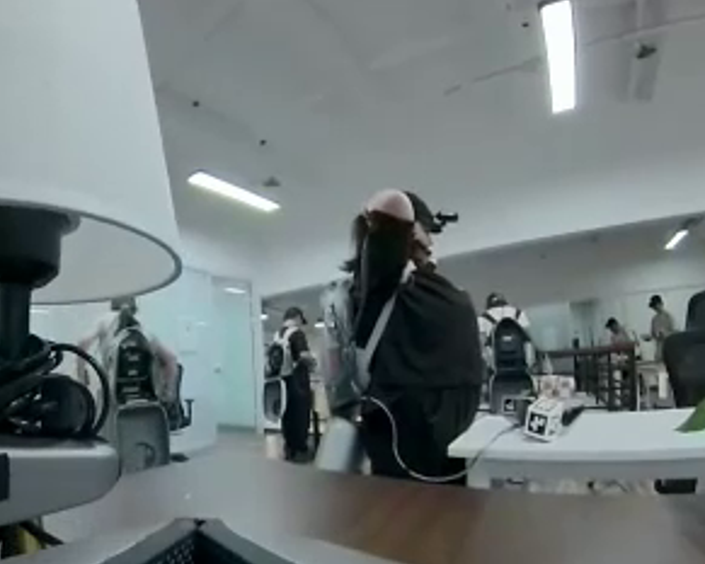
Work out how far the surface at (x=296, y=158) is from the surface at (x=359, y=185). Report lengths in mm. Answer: About 881 millimeters apart.
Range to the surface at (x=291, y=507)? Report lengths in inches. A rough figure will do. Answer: 21 inches.
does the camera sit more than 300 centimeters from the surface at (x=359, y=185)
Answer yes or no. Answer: Yes.
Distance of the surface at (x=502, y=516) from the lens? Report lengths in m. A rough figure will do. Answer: 0.50 meters from the camera.
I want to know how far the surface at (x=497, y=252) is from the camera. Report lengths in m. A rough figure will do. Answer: 4.44 meters, roughly.
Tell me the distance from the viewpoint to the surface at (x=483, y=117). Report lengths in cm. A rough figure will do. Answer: Looks like 432 centimeters.
